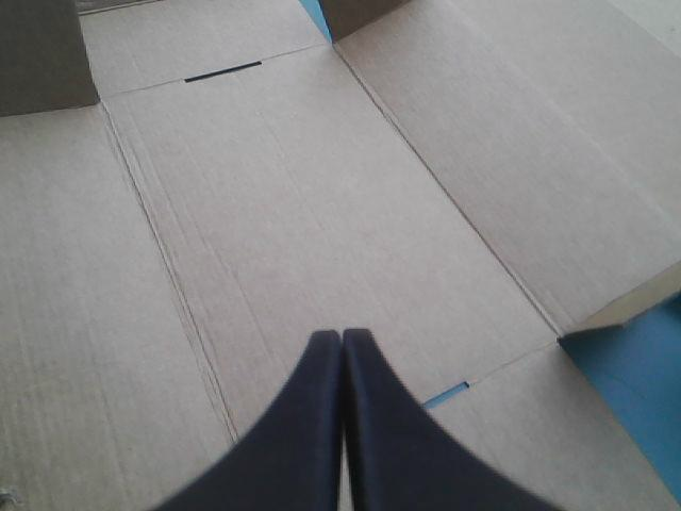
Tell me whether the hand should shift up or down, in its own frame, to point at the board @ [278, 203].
Shift down.
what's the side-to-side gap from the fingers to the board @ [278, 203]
Roughly 3.5 centimeters left.
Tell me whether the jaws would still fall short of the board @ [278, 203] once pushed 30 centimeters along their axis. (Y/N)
N
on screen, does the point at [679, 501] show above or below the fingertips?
The point at [679, 501] appears below the fingertips in the picture.
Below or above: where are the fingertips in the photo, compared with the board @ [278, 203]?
In the photo, the fingertips are below the board @ [278, 203].
